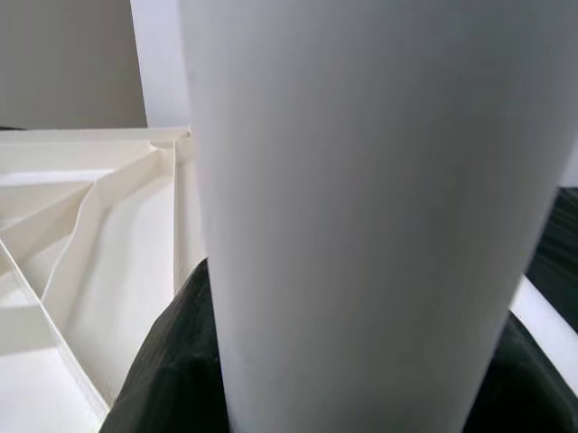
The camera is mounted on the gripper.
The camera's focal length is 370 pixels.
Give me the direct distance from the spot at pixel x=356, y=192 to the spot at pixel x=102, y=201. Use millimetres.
roughly 346mm

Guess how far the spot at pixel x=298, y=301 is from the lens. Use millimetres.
56mm.

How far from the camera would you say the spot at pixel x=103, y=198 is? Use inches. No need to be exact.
Close to 14in.

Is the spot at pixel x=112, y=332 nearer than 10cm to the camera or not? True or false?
False.

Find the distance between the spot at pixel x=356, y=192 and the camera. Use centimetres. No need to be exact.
Roughly 5cm from the viewpoint.

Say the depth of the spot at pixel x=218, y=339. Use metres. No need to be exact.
Depth: 0.06m.

